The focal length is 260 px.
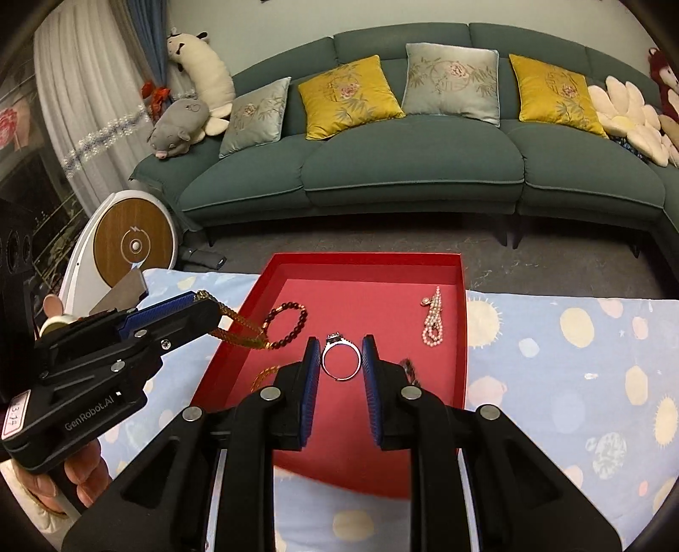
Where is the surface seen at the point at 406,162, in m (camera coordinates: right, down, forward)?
(0.192, -0.323, 0.683)

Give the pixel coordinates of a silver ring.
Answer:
(340, 362)

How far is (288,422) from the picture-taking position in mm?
69

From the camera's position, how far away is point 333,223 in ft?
3.903

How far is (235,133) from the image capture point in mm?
1139

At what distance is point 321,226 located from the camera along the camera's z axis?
119.6 cm

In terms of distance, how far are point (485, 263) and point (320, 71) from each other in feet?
4.022

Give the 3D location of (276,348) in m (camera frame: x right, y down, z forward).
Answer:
(-0.075, 0.086, 0.293)

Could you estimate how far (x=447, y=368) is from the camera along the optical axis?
227 mm

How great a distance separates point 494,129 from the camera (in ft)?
2.212

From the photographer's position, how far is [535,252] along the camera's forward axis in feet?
2.473

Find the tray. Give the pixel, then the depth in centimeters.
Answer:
(365, 260), 30.8 centimeters

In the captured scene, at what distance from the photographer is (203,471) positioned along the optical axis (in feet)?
0.161

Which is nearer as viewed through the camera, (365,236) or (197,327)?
(197,327)

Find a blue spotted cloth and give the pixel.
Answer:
(572, 353)

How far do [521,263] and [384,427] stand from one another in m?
0.920

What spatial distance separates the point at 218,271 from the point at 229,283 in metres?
0.863

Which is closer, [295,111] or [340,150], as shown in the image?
[340,150]

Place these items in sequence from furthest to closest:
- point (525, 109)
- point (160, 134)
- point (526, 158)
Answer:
point (160, 134) > point (525, 109) > point (526, 158)

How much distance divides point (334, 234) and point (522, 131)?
873 mm
